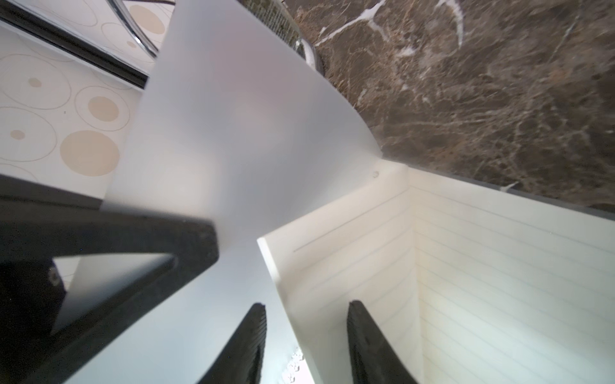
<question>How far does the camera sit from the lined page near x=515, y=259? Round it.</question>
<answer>Depth: 12 centimeters.</answer>
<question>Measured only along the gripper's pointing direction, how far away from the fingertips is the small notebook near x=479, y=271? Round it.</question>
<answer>Roughly 3 centimeters ahead of the tips.</answer>
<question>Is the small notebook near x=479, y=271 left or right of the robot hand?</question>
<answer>Confirmed: right.</answer>
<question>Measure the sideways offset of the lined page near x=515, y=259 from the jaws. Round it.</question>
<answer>Best guess: 11 centimeters to the right.</answer>
